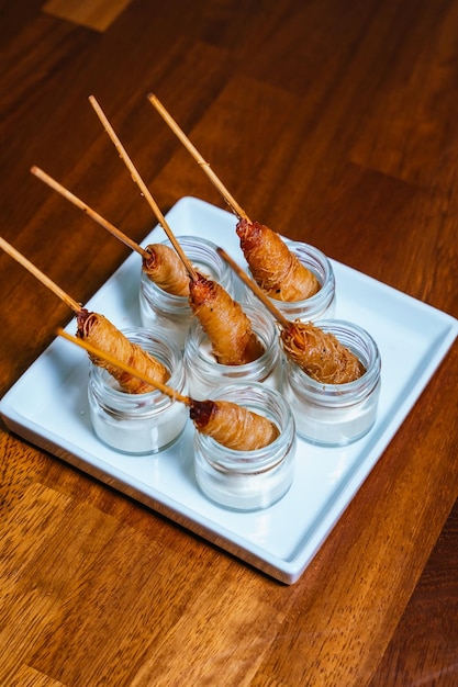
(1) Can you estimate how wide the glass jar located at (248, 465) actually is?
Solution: 2.1 inches
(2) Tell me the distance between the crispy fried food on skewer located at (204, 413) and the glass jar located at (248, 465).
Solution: 1.9 inches
